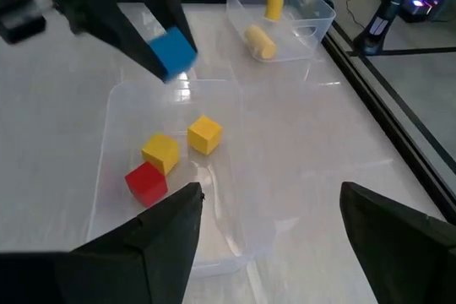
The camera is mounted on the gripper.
1. Would a line sliding down from the top of the photo reach the blue block at (172, 49) before the yellow block at (161, 148)?
yes
2. Which way should the gripper move sideways to back away from the red block at (146, 181), right or left, from the camera's view?
right
3. If the gripper's shell got scuffed by the yellow block at (161, 148), which side, right or left in the camera's view, would the scuff most likely be on?
left
4. If the next step is grabbing the blue block at (172, 49), which way, right or left in the camera image, should the gripper head?
left
5. Which side edge of the frame is the red block at (146, 181) closest to: right or left?
left
